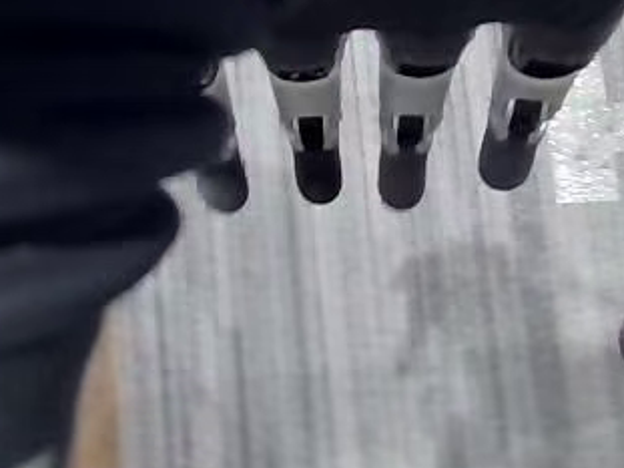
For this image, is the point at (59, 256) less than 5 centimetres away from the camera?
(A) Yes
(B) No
B
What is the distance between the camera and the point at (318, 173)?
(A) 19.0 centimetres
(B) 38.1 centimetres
A
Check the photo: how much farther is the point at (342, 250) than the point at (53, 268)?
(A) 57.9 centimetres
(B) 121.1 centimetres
A
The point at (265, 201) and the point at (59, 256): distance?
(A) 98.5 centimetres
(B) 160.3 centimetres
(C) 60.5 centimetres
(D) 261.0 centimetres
C
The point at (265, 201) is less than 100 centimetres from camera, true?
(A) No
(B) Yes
B
